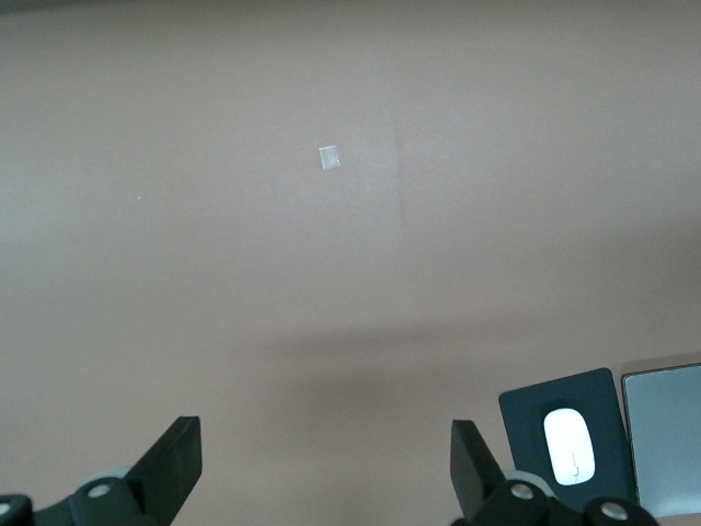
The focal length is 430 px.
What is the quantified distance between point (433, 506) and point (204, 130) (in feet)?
2.092

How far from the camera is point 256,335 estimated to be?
2.019 ft

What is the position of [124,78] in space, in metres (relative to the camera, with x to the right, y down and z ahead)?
(-0.321, -0.265, 0.588)

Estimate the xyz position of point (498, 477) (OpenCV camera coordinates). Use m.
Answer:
(0.040, 0.057, 0.115)

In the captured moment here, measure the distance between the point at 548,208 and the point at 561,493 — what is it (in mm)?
413

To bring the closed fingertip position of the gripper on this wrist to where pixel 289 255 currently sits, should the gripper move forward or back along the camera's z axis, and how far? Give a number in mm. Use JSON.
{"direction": "forward", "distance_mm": 438}

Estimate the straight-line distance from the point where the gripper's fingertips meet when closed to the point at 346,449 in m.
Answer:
0.505

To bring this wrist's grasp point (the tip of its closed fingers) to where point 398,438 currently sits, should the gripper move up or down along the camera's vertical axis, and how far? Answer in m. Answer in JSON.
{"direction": "down", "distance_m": 0.188}

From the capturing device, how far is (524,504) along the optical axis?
9.9 cm

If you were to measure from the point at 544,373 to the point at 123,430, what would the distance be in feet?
2.068

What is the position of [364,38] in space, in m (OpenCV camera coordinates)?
(0.014, -0.307, 0.567)

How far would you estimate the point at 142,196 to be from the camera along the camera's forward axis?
1.981ft

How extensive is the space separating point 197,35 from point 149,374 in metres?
0.488

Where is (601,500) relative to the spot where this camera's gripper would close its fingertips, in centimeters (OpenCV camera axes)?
(6.8, -0.8, -6.6)

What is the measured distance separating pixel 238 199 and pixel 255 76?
0.171 meters

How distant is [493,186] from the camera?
1.899 ft

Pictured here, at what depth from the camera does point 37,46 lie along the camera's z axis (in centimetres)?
58.9

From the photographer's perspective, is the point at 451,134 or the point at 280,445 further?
the point at 280,445

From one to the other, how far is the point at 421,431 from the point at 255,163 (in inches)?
17.72

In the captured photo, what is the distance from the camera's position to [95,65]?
0.588 meters

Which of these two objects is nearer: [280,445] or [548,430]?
[548,430]

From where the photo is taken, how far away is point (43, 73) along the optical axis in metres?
0.592

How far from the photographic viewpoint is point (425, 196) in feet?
1.918

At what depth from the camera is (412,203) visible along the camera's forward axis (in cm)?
58.6
